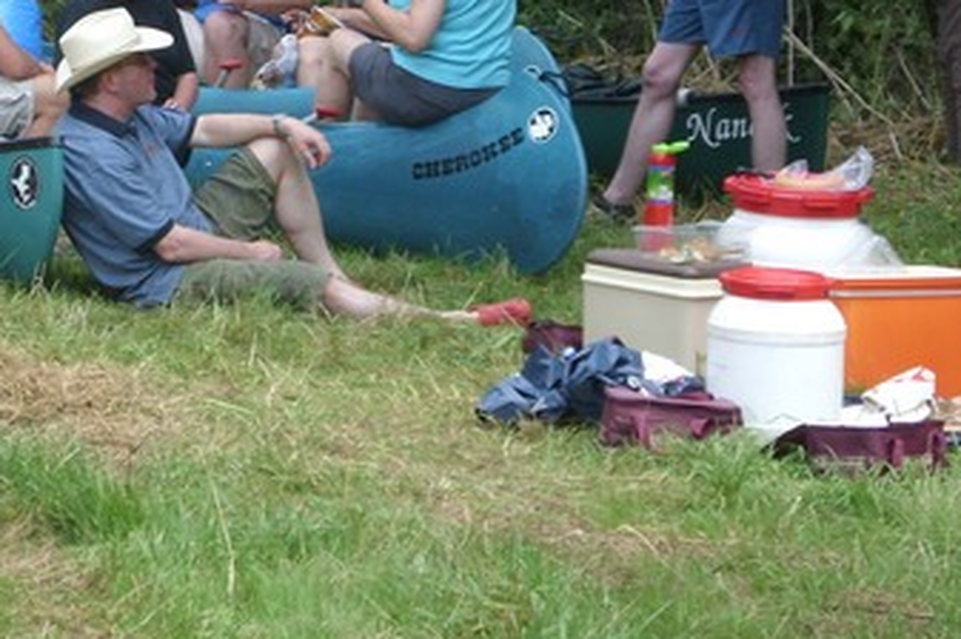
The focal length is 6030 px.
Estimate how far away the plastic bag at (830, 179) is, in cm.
1560.0
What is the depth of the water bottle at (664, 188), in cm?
1540.0
